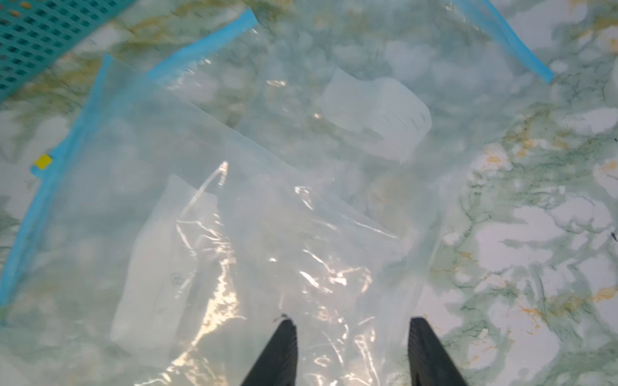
Q: Point 46,298: less than 0.19 m from camera?
A: no
Q: Determine whether point 158,215 is positioned at a distance of less than 0.4 m from the camera.
A: yes
Q: What is the distance between point 433,130 and point 54,99, measured point to point (meters)?
A: about 0.381 m
Q: How far is point 617,65 from me, looking through this camera (meters)?
A: about 0.268 m
Q: From this vantage point, how far off is point 241,217 (meters)?
A: about 0.303 m
Q: What depth would a depth sensor at the camera report for point 207,370 (meters)?
A: about 0.304 m
Q: Compute the depth of point 433,130 in camera coordinates. Report lengths in meters.
A: about 0.286 m
Q: 0.14 m: is point 54,99 farther than that from the camera?
A: yes
